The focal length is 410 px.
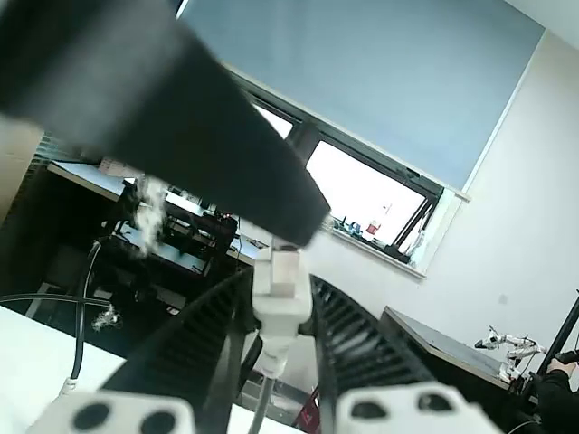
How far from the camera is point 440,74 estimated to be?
2.40 metres

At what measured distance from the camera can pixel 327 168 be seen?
99.77 inches

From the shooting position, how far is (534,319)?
2.38 metres

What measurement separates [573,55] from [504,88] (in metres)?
0.49

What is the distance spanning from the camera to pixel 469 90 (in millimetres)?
2403

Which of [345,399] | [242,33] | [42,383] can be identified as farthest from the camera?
[242,33]

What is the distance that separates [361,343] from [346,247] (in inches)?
91.88

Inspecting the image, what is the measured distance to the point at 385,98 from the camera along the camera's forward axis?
239.6cm

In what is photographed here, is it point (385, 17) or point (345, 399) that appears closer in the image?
point (345, 399)

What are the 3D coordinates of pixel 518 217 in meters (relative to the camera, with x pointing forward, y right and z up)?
(2.414, 1.372, -0.036)

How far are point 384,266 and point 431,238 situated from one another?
318 mm

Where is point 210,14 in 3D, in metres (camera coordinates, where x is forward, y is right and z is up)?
(2.371, -0.424, 1.130)

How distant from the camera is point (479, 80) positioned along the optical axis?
94.69 inches

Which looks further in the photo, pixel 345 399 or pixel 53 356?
pixel 53 356

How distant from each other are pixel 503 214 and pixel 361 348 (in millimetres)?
2644

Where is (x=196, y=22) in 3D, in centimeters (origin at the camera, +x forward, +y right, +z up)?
(237.1, -50.2, 108.8)

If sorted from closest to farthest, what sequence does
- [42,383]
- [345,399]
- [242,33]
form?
[345,399] → [42,383] → [242,33]

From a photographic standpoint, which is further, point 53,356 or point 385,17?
point 385,17

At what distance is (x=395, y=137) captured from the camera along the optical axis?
2399mm

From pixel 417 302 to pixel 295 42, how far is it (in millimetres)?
1665

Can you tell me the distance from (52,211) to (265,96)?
1273mm

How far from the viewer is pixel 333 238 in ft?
7.85

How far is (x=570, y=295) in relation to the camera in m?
2.40
